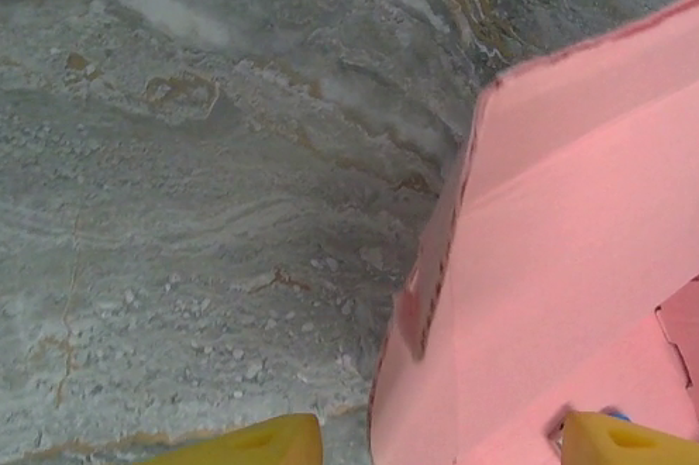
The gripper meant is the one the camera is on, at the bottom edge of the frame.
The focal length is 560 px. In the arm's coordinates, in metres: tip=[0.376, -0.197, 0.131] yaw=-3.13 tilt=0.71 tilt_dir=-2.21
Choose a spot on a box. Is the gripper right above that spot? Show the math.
Box: at (609, 221)
Where the gripper would land: (291, 367)
Offset right in the picture ~ 0.070 m
Offset up in the picture ~ 0.045 m
Picture right, in the arm's axes = (cos(yaw), sin(yaw)) = (cos(-3.13), sin(-3.13)) = (-1.000, -0.012)
Picture up, in the arm's axes = (-sin(yaw), cos(yaw)) = (0.012, -1.000)
Move = offset right * picture right + offset up * picture up = 0.070 * (-1.000, -0.012) + 0.045 * (0.012, -1.000) = (-0.069, -0.046) m
New position = tip + move = (0.376, -0.197) + (-0.069, -0.046) = (0.307, -0.243) m
Distance to move = sqrt((-0.069)**2 + (-0.046)**2) = 0.083 m
Lined up (within 0.02 m)? 0.083 >= 0.02, so no
